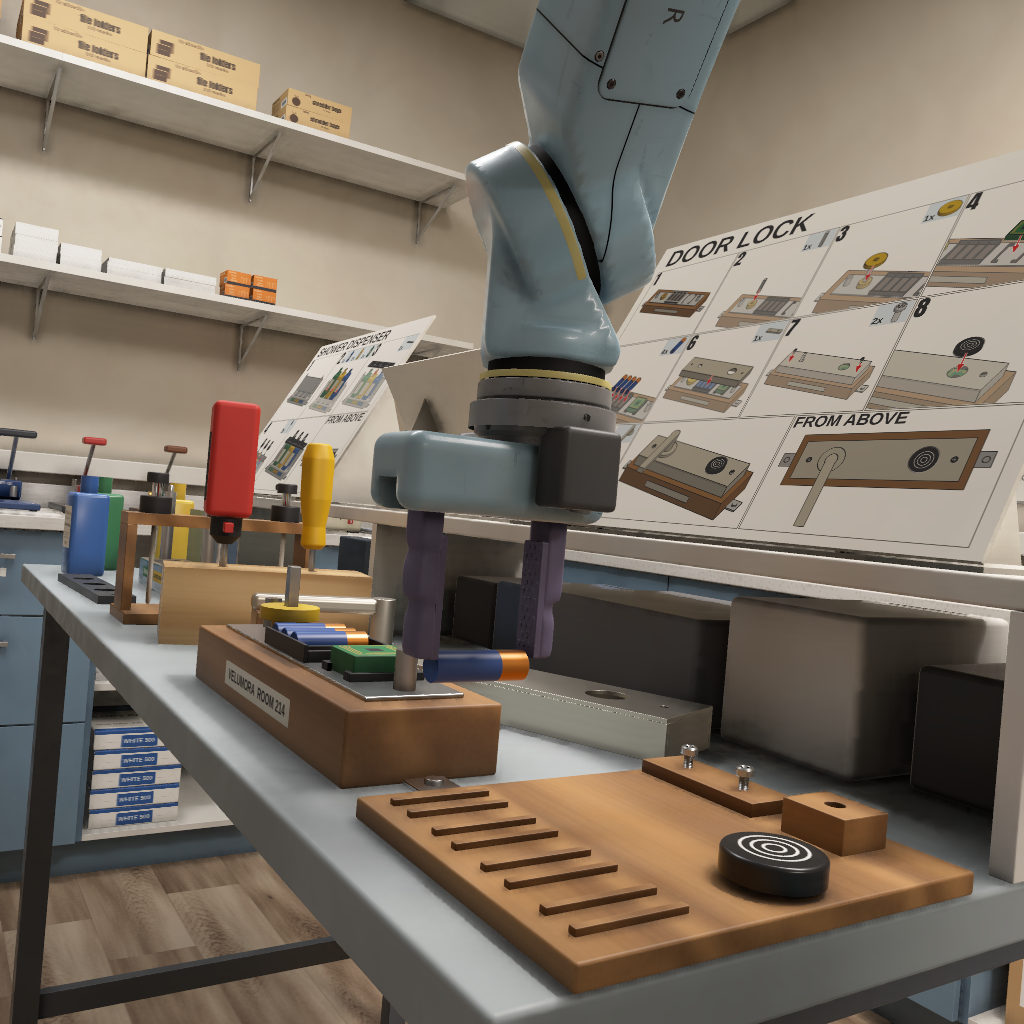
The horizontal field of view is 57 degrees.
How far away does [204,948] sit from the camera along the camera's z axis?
2.054 metres

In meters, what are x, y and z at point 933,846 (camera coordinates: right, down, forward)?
(0.205, 0.163, 0.460)

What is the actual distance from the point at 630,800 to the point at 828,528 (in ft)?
0.619

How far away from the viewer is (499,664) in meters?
0.433

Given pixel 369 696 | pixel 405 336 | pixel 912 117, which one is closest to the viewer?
pixel 369 696

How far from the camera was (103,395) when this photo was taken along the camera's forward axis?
2816 millimetres

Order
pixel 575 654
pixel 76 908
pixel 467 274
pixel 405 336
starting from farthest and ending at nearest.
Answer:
pixel 467 274
pixel 76 908
pixel 405 336
pixel 575 654

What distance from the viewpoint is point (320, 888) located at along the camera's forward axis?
38.2 cm

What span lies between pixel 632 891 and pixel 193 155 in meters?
3.046

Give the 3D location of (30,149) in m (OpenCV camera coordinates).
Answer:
(-1.371, -1.032, 2.684)

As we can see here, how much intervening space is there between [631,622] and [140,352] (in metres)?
2.530

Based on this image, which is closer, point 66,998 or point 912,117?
point 66,998

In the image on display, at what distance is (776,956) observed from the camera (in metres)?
0.335

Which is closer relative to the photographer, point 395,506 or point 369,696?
point 395,506

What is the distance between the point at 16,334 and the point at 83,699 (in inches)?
43.26

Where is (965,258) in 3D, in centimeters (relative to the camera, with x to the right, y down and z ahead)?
(27.6, -15.4, 57.4)

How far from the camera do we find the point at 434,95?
335.2 cm

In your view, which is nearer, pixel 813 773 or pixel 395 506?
pixel 395 506

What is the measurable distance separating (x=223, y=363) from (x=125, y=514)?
7.054 ft

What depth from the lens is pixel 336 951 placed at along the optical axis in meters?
1.719

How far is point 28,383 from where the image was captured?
2.709 meters

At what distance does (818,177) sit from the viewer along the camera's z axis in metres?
2.933

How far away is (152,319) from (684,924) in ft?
9.517
